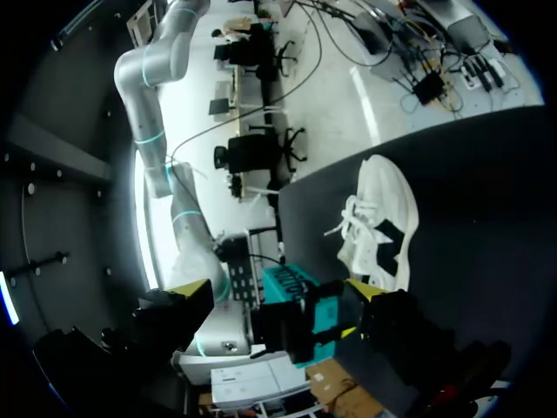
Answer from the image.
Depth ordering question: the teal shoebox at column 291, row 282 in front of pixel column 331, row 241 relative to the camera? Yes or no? no
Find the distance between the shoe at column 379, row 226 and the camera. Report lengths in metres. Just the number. 0.255
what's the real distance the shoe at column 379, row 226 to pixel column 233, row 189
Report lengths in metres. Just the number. 2.602
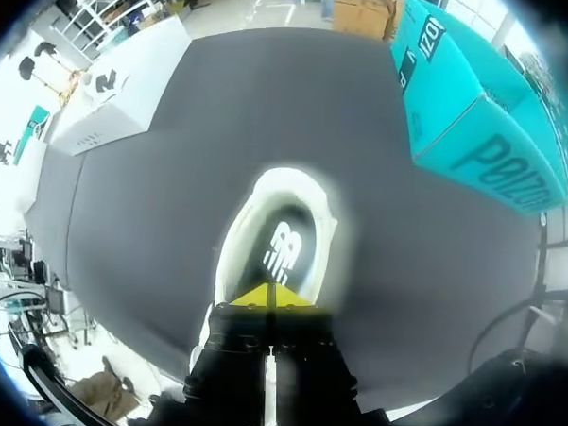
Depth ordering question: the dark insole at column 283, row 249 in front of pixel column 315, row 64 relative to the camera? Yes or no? yes
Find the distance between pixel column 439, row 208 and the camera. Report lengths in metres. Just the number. 0.213
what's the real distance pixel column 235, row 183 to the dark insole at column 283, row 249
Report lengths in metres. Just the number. 0.109
